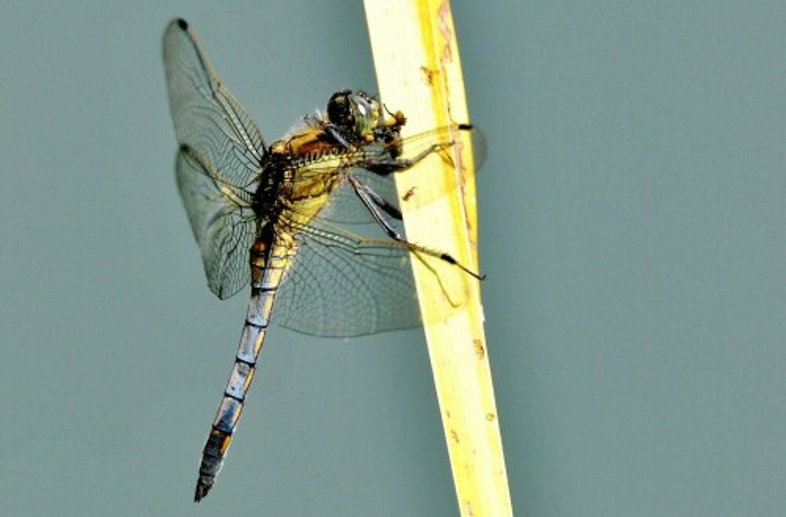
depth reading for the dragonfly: 15.4 centimetres.
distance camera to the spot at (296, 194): 15.3 centimetres.
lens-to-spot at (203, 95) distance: 15.1 centimetres.
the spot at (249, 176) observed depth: 15.3 centimetres.
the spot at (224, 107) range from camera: 15.2 centimetres.
